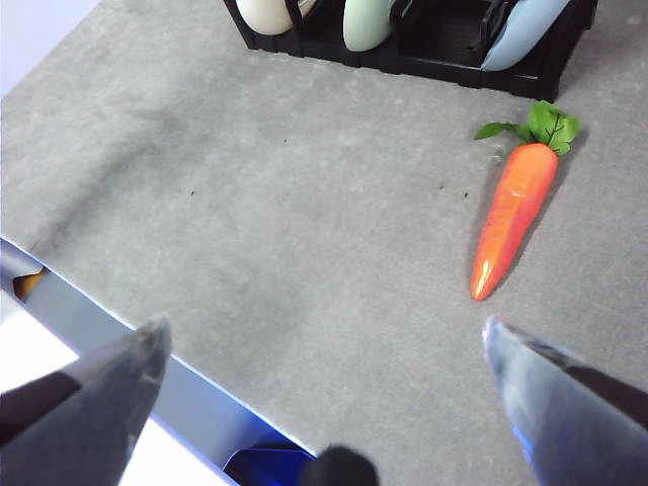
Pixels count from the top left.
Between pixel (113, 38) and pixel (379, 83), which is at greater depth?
pixel (113, 38)
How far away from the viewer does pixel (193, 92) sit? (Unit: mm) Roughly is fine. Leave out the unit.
606
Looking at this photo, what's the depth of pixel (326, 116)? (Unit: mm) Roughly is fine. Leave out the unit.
514
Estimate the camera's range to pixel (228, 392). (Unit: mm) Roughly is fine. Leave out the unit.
390
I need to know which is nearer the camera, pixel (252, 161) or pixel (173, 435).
pixel (173, 435)
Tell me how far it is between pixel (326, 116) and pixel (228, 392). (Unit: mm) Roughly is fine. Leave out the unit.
308
